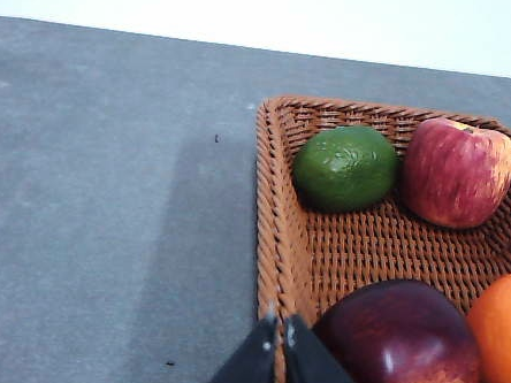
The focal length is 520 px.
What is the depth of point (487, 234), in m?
0.367
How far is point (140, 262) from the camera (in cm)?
31.5
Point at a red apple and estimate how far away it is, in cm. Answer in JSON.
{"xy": [458, 166], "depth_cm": 32.9}
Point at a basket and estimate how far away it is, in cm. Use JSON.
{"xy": [314, 255], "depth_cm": 32.3}
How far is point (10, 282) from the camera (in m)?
0.287
